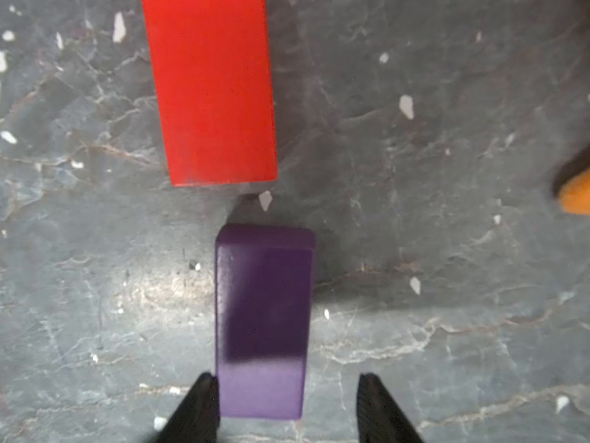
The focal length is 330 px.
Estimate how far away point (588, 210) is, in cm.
10.0
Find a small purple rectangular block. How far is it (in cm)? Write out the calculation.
Pixel: (265, 257)
Edge pixels: (216, 319), (309, 324)
Span in the image = sqrt((309 - 216)^2 + (324 - 319)^2) = 93 px
Physical span ≈ 2.8 cm
Distance from the camera = focal length * physical span / span in the image = 330 * 2.8 / 93 = 9.9 cm
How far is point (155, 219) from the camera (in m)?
0.109
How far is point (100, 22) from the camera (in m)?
0.093
